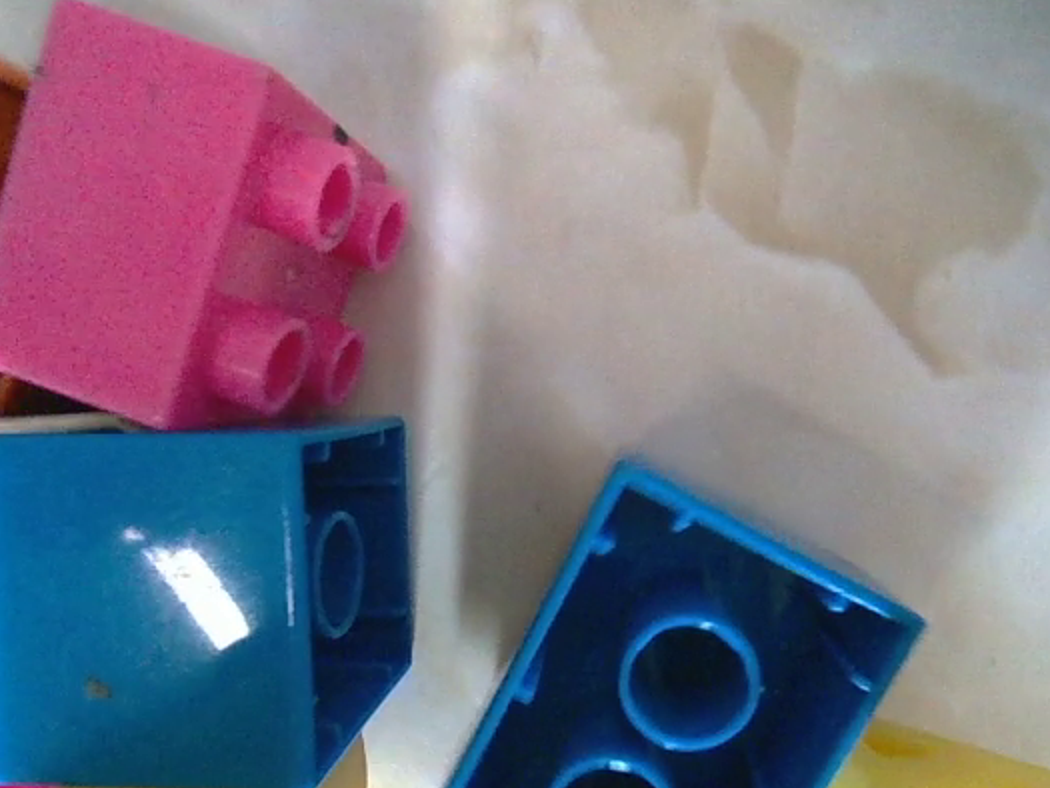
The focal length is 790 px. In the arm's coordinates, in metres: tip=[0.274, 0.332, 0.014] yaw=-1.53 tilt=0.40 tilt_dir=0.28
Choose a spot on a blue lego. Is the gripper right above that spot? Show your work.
Blue lego: at (703, 671)
Going straight down, the gripper lands at: (577, 747)
Error right in the image ≈ 0.015 m
Error up in the image ≈ 0.012 m
Image right, in the arm's axes = (cos(yaw), sin(yaw)) = (cos(-1.53), sin(-1.53)) = (0.041, -0.999)
Image up, in the arm's axes = (-sin(yaw), cos(yaw)) = (0.999, 0.041)
Move = error right · image right + error up · image up = 0.015 · (0.041, -0.999) + 0.012 · (0.999, 0.041) = (0.013, -0.014) m
Target = tip + move = (0.274, 0.332) + (0.013, -0.014) = (0.287, 0.318) m
Distance to move = √(0.013² + (-0.014)²) = 0.019 m
Lined up (within 0.02 m)? 0.019 < 0.02, so yes
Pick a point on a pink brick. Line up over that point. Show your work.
Pink brick: at (193, 217)
Going straight down, the gripper lands at: (577, 747)
Error right in the image ≈ -0.029 m
Error up in the image ≈ 0.055 m
Image right, in the arm's axes = (cos(yaw), sin(yaw)) = (cos(-1.53), sin(-1.53)) = (0.041, -0.999)
Image up, in the arm's axes = (-sin(yaw), cos(yaw)) = (0.999, 0.041)
Move = error right · image right + error up · image up = -0.029 · (0.041, -0.999) + 0.055 · (0.999, 0.041) = (0.054, 0.031) m
Target = tip + move = (0.274, 0.332) + (0.054, 0.031) = (0.328, 0.363) m
Distance to move = √(0.054² + 0.031²) = 0.062 m
Lined up already (within 0.02 m)? 0.062 ≥ 0.02, so no
